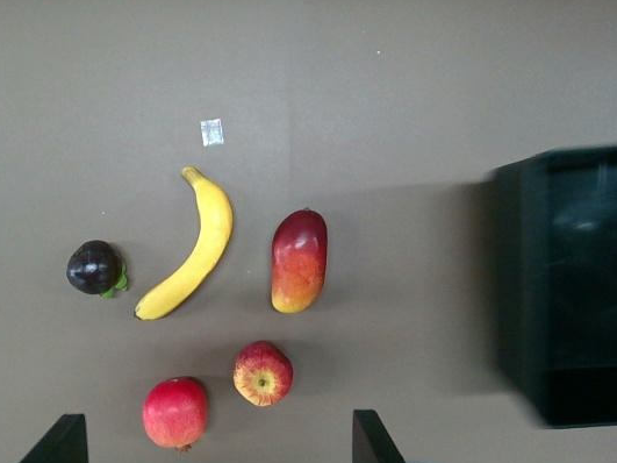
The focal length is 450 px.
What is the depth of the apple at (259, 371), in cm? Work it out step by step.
True size ≈ 7.0 cm
Edge pixels: (240, 352), (284, 396)
Apparent size = √((284 - 240)² + (396 - 352)²) = 62 px
Depth = focal length · true size / apparent size = 450 · 7.0 / 62 = 50.8 cm
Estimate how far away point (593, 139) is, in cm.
53.3
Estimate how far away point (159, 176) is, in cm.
54.1
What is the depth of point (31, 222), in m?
0.549
